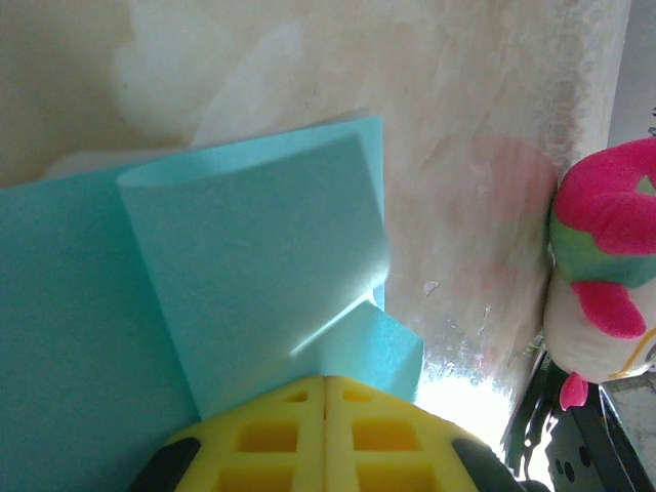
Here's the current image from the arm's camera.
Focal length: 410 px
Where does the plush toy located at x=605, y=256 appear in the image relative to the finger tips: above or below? above
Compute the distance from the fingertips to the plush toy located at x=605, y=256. 24.6 cm
